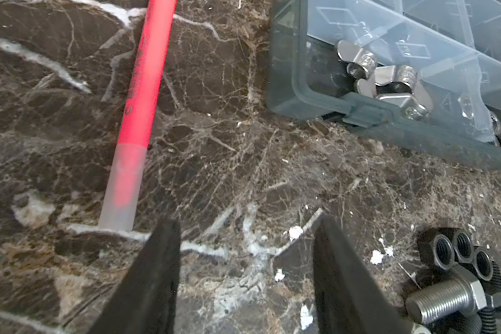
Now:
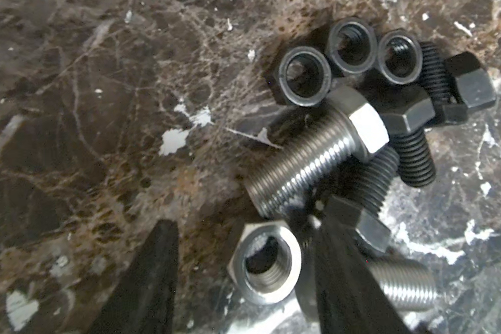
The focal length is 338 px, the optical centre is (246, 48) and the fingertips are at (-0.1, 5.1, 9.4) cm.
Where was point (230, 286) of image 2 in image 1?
out of view
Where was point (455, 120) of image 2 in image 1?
out of view
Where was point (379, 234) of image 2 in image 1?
out of view
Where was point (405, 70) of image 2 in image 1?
[485, 272]
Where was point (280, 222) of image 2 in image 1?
[427, 330]
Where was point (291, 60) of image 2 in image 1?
[439, 240]
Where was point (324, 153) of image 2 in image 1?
[454, 300]
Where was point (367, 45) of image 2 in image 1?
[469, 249]
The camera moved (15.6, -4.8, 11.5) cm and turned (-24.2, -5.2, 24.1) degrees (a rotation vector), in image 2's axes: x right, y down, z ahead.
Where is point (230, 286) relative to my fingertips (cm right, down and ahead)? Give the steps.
Same point in image 1: out of view, so can't triangulate
Depth by eye ≈ 11.6 cm
Right of the camera ≈ -0.6 cm
Down from the camera ≈ 7.7 cm
Offset = (right, down, depth) - fingertips = (-0.6, 7.7, 11.6) - (-0.1, 5.1, 9.4) = (-0.5, 2.6, 2.2) cm
Between the fingers? no
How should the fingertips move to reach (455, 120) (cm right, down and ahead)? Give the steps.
Same point in image 1: out of view, so can't triangulate
Depth by eye ≈ 12.7 cm
Right of the camera ≈ 7.9 cm
Down from the camera ≈ 2.5 cm
Offset = (right, down, depth) - fingertips = (7.9, 2.5, 12.7) - (-0.1, 5.1, 9.4) = (8.0, -2.6, 3.3) cm
Between the fingers? no
